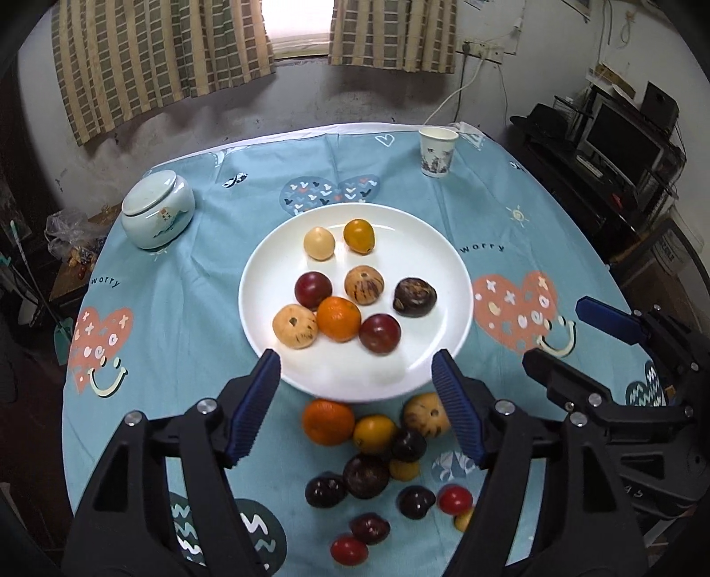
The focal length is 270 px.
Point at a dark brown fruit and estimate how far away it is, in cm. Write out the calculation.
Location: (414, 296)
Opposite edges: (394, 294), (436, 301)
Apparent size = sqrt((436 - 394)^2 + (301 - 294)^2) = 43 px
True size ≈ 4.6 cm
Depth = focal length * true size / apparent size = 270 * 4.6 / 43 = 28.9 cm
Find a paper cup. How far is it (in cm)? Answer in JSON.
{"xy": [437, 152], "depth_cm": 41.9}
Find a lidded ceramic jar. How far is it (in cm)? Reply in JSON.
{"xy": [158, 209], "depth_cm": 31.0}
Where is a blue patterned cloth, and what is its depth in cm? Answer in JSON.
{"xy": [510, 249], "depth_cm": 35.6}
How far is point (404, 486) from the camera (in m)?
0.19
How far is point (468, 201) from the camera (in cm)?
41.9
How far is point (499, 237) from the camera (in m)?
0.37
